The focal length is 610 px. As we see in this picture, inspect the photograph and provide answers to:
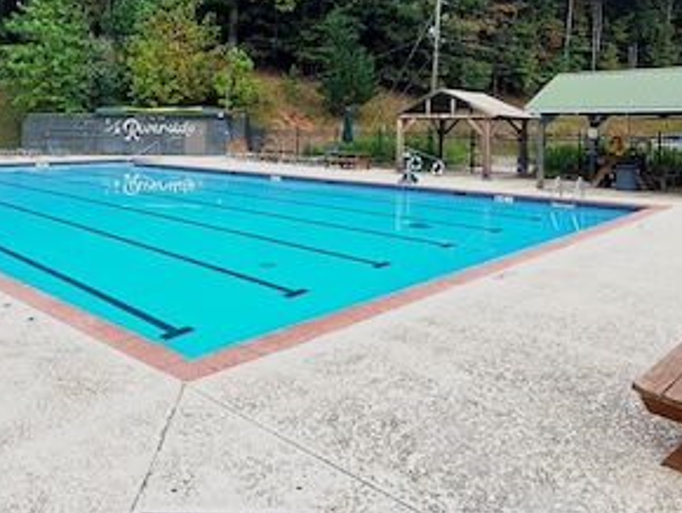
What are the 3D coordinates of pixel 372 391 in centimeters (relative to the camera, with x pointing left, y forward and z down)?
(-12, 373, 71)

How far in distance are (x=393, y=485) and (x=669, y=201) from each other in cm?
1276

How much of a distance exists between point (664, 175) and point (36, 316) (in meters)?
15.3

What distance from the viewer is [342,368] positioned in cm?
401

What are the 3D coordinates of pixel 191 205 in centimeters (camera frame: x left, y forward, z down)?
(304, 1200, -102)

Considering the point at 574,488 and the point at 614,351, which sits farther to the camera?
the point at 614,351

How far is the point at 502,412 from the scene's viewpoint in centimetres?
365

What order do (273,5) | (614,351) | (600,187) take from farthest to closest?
(273,5), (600,187), (614,351)

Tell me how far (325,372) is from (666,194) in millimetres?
13659

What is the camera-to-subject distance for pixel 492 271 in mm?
6736

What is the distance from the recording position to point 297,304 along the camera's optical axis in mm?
6158

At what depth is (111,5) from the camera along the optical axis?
26.1 m

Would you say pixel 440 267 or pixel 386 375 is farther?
pixel 440 267

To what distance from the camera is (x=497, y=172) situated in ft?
62.5

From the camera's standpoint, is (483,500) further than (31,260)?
No

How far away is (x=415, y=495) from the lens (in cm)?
281

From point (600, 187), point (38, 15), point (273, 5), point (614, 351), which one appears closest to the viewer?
point (614, 351)

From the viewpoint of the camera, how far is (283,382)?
3.73 m

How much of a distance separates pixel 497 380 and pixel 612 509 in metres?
1.22

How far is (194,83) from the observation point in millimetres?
23795

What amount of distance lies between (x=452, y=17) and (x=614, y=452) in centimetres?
2874

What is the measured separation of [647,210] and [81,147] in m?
19.2

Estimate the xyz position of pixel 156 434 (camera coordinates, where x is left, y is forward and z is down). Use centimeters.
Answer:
(90, 300, 83)
